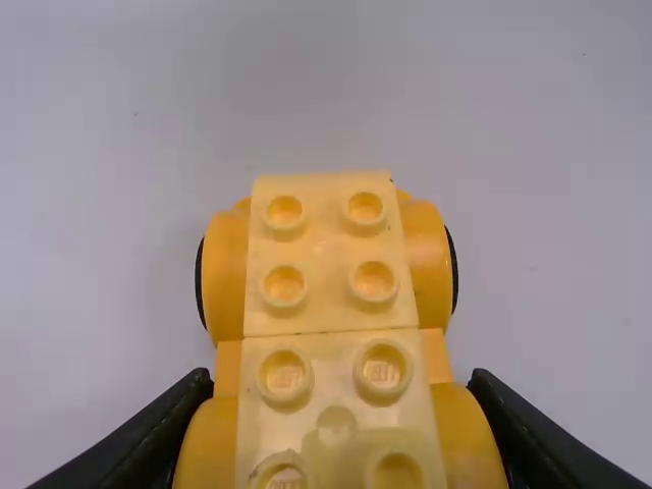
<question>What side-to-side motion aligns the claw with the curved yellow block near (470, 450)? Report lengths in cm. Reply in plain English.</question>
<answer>2.3 cm right to line up with the curved yellow block near (470, 450).</answer>
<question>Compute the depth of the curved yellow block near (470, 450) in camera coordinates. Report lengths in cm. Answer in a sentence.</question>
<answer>The depth is 6.8 cm.</answer>
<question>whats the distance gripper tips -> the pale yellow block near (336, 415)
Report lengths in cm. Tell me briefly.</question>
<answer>Looks like 3.0 cm.</answer>
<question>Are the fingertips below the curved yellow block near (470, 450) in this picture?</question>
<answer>No.</answer>
